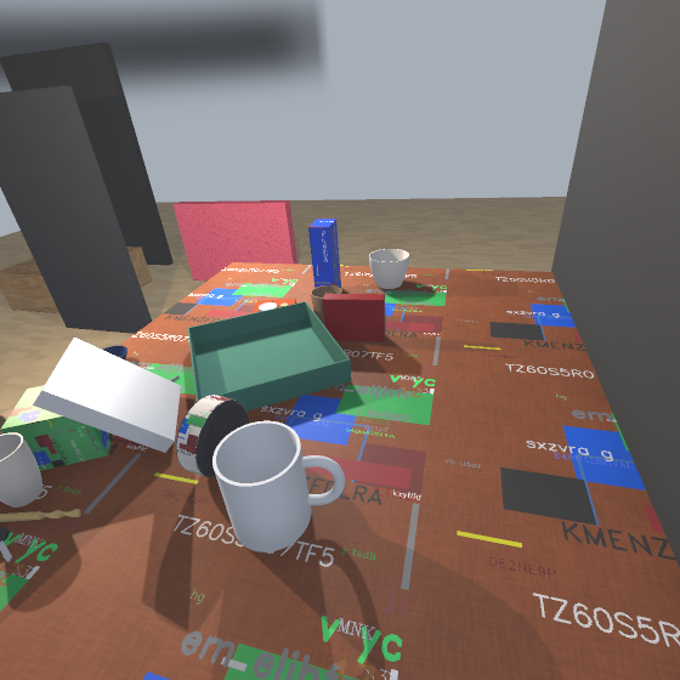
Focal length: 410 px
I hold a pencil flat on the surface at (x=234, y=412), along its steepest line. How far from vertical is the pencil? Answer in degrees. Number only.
0
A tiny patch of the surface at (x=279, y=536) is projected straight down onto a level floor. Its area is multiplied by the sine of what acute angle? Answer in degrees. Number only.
0
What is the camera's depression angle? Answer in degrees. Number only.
31
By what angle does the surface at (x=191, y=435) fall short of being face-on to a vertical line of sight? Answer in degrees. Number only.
47
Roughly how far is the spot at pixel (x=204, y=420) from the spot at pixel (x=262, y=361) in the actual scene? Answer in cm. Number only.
23.8
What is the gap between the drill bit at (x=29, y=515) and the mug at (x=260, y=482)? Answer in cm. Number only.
16.2
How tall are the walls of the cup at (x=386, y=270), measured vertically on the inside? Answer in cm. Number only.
5.9
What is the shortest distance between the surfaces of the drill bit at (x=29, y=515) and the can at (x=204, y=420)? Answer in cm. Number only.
11.1
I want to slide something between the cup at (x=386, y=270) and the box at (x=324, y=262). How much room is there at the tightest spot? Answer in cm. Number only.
6.2
